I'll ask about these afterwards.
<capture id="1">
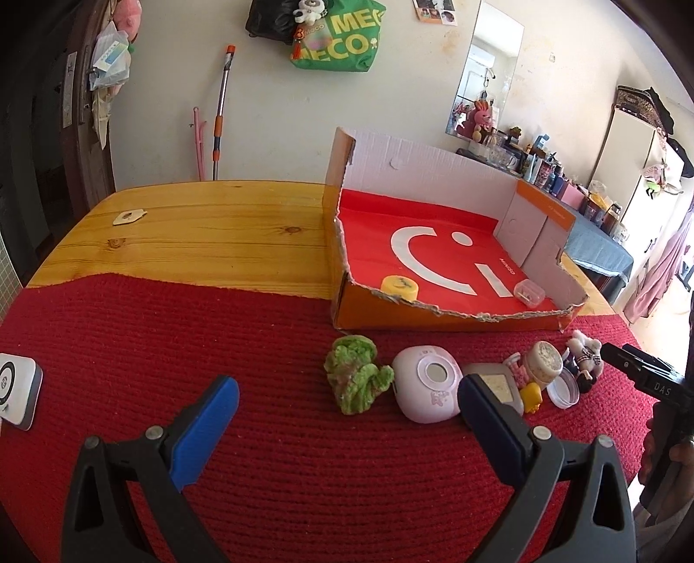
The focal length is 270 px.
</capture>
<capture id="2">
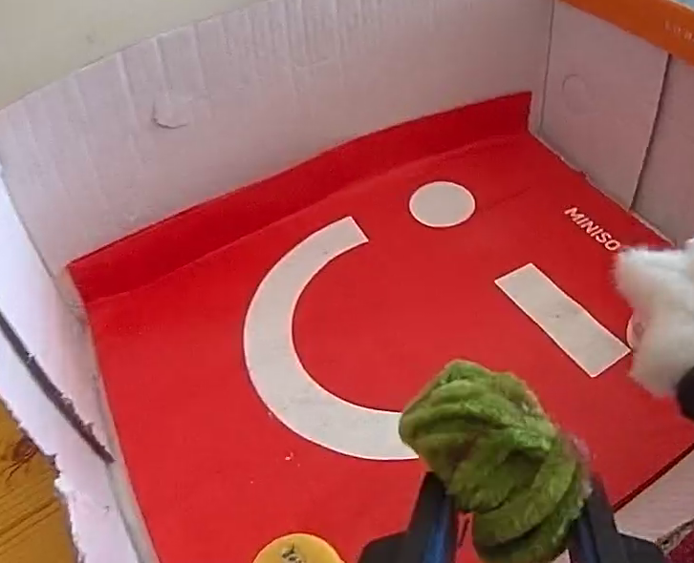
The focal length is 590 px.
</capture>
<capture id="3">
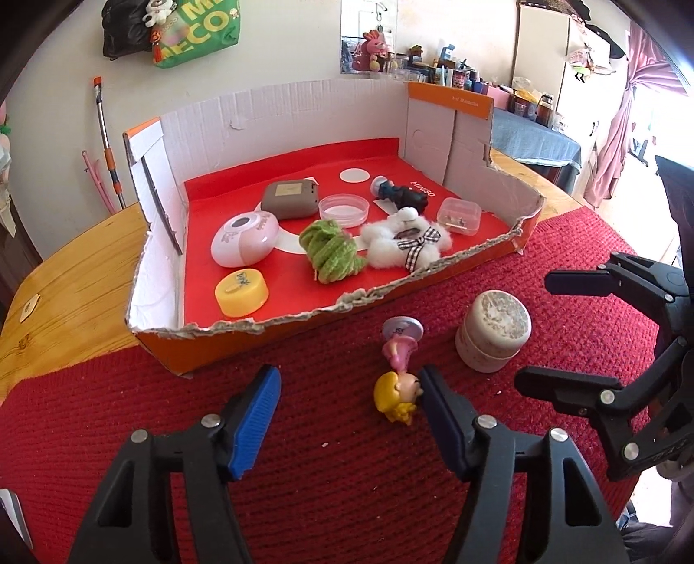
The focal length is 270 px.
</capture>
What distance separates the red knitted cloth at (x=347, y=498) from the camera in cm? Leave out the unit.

8.9

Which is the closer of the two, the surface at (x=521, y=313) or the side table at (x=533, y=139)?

surface at (x=521, y=313)

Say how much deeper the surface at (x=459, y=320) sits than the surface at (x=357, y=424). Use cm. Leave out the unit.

3.7

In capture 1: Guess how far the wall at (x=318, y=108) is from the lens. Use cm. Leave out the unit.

94.0

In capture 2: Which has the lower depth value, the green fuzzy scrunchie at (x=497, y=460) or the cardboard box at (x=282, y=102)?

green fuzzy scrunchie

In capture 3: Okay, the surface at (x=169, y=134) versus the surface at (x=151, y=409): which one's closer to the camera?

surface at (x=151, y=409)

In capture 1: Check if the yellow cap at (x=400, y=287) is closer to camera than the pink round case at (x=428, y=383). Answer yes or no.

No

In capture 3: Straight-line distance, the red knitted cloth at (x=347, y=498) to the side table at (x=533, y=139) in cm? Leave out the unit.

126.5

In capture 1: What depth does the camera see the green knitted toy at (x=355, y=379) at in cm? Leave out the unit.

13.2

